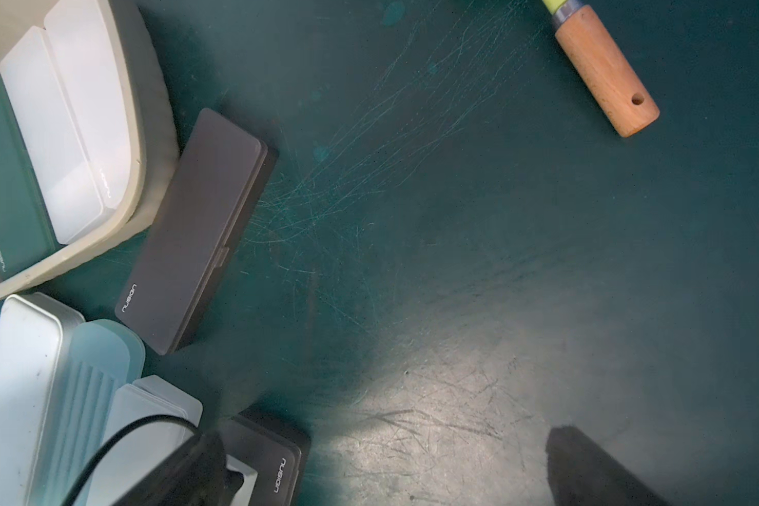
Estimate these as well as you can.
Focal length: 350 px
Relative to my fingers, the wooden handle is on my right.
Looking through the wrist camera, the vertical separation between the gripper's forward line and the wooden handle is 9.4 centimetres up.
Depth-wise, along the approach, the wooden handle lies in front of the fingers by 18.5 centimetres.
